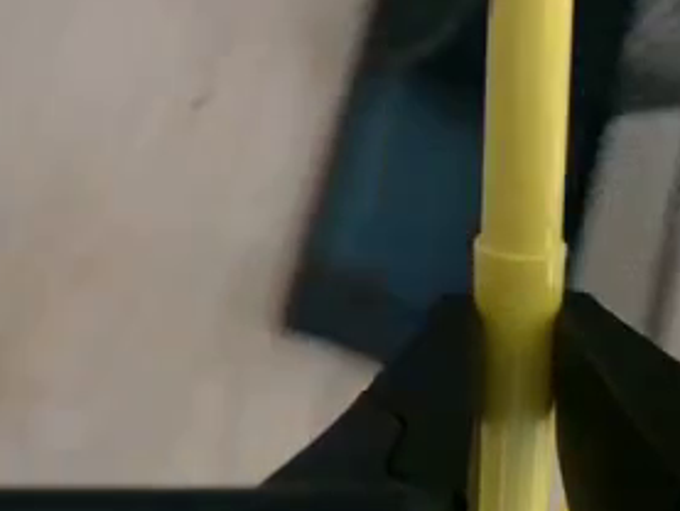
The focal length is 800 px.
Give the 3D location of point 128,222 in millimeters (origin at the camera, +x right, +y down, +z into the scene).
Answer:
(-55, -9, 217)

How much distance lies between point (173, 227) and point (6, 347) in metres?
0.05

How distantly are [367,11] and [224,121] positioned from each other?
58 mm

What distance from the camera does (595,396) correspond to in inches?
3.04

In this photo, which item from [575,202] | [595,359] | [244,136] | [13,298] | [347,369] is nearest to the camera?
[595,359]

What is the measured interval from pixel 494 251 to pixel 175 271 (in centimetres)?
14.6

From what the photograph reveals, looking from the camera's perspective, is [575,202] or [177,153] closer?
[177,153]

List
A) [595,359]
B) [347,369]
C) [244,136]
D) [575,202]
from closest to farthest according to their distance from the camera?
[595,359] → [244,136] → [347,369] → [575,202]

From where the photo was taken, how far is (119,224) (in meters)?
0.22

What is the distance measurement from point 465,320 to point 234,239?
5.71 inches

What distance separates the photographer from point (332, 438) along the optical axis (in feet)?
0.22

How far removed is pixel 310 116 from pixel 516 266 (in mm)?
155

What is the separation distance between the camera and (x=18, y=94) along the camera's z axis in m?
0.20

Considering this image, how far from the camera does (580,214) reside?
284mm

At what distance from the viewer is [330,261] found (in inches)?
9.39

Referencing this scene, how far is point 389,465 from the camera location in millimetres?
62

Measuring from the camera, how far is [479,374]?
0.09m

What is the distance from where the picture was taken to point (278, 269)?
0.781ft

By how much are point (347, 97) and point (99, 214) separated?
3.16 inches

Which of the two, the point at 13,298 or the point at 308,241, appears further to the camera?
the point at 308,241

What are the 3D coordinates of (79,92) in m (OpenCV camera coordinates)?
(-0.066, -0.042, 0.208)

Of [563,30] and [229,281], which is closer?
[563,30]

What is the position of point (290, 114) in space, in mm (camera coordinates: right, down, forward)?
(-14, -42, 235)
